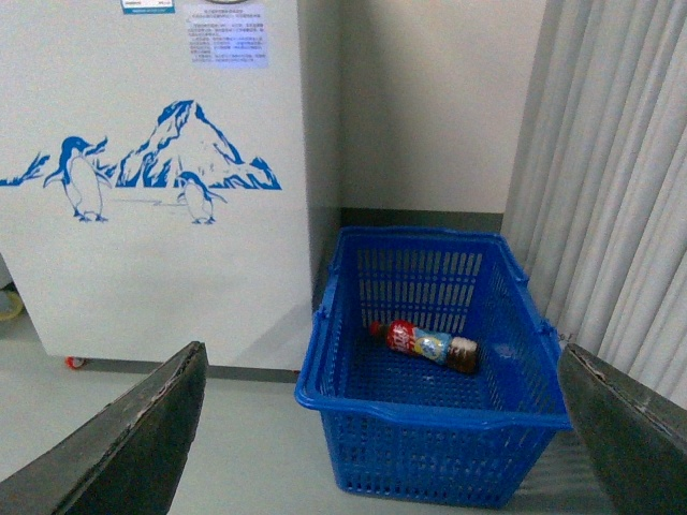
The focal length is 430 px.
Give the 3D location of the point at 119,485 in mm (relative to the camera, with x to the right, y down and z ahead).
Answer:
(-37, 36, 69)

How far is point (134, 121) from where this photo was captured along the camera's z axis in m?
0.572

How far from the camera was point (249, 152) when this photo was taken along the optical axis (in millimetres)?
589

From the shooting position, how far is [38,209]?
64.3cm

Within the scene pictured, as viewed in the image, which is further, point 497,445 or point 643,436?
point 497,445

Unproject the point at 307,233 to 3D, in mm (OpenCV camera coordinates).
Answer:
(-55, -45, 650)

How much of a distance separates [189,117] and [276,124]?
0.116 meters

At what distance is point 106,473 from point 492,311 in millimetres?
790

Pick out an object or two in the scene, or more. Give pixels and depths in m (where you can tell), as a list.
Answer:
- blue basket (429, 414)
- fridge (161, 279)
- drink (429, 346): 0.840 m
- grey floor (247, 462)

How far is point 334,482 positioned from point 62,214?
59.4 centimetres

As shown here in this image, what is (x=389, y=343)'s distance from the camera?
0.880 metres

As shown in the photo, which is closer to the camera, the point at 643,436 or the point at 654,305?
the point at 643,436

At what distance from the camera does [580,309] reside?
0.707 metres

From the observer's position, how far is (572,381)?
0.309 feet

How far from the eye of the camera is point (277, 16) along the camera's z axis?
0.512 meters

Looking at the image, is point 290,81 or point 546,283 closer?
point 290,81

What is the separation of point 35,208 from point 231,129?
0.338 metres

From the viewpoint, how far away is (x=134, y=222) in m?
0.647
